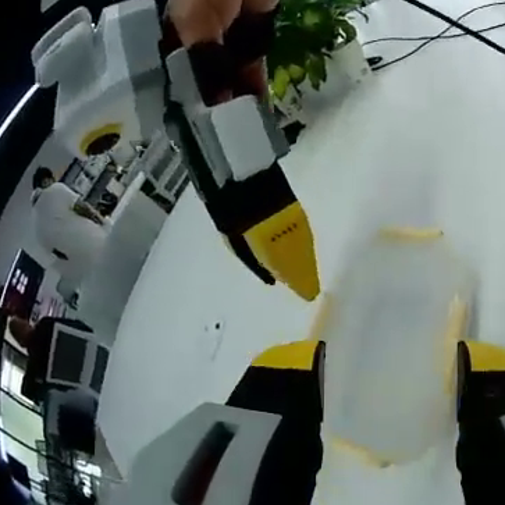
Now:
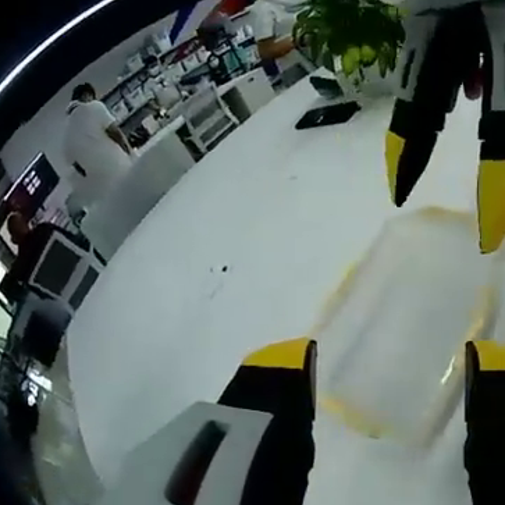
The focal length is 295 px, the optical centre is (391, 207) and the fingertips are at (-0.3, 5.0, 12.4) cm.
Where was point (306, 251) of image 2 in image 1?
[286, 292]
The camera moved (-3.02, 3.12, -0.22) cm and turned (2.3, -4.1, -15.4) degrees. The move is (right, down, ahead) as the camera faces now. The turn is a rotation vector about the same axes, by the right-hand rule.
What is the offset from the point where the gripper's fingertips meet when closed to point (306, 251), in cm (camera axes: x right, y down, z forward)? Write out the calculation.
In image 1: (286, 292)
Lens distortion: too large to triangulate
Depth by eye: about 36.6 cm
Right of the camera: about -10.9 cm
Down from the camera: about 5.6 cm
From the fingertips = (right, down, depth) - fingertips = (-10.9, 5.6, 36.6) - (-0.3, 5.0, 12.4) = (-10.6, 0.6, 24.2) cm
Between the fingers? no
